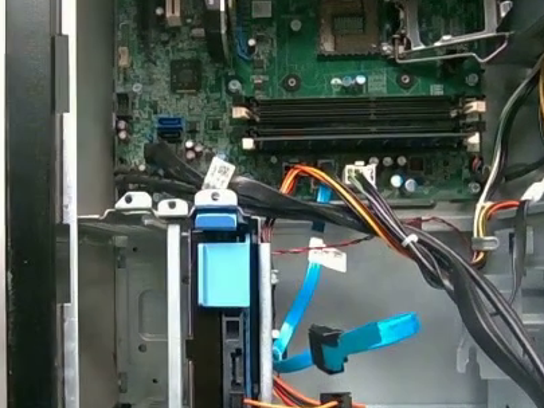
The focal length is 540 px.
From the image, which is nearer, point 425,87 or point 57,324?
point 57,324

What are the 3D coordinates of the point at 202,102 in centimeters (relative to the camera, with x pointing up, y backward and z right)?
(6.9, -36.7, -4.8)

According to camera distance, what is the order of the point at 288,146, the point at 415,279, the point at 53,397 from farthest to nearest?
the point at 415,279 > the point at 288,146 > the point at 53,397

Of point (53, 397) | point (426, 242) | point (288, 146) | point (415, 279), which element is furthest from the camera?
point (415, 279)

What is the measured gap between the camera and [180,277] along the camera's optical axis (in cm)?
21.9

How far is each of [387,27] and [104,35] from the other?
18.7 cm

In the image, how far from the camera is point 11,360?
0.192 m

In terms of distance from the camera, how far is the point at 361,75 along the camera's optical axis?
36.6 centimetres

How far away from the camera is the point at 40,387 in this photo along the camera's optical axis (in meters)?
0.192

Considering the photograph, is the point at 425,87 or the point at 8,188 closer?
the point at 8,188

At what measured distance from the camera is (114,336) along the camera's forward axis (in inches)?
14.04

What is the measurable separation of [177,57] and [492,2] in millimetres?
201

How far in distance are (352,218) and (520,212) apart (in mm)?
88

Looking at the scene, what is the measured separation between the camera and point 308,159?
1.187 feet

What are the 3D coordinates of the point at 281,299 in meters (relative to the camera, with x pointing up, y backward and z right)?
(-0.067, -0.372, 0.006)

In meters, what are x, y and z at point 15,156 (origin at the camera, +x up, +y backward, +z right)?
(0.019, -0.200, -0.100)

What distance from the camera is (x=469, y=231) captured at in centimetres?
37.1

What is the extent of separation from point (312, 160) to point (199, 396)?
19.1cm

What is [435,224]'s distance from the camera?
0.371 metres

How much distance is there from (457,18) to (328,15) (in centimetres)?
8.3

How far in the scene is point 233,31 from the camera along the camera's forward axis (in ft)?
1.082

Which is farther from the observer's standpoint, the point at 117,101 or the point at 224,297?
the point at 117,101
